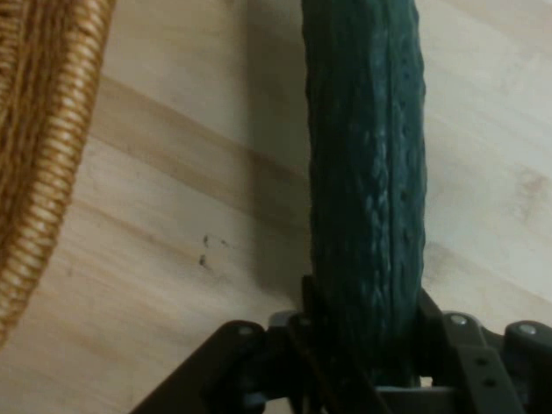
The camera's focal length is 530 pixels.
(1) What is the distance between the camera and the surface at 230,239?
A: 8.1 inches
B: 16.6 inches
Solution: A
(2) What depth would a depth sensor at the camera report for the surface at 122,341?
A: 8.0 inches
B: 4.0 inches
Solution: A
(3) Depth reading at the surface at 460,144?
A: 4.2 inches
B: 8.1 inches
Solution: B
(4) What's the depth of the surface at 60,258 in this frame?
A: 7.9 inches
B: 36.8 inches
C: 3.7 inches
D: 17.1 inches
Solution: A
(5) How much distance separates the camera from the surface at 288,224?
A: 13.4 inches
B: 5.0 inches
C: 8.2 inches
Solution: C
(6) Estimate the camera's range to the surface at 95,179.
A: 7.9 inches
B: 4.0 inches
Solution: A
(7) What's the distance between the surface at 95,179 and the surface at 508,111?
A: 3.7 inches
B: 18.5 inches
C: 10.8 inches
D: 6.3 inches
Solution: D
